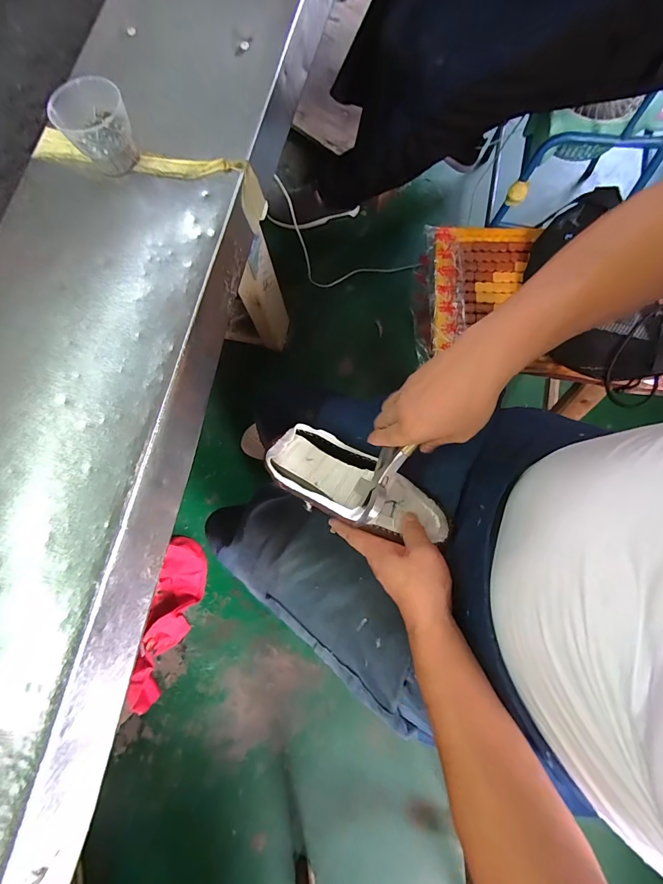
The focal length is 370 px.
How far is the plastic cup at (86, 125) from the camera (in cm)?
35.6
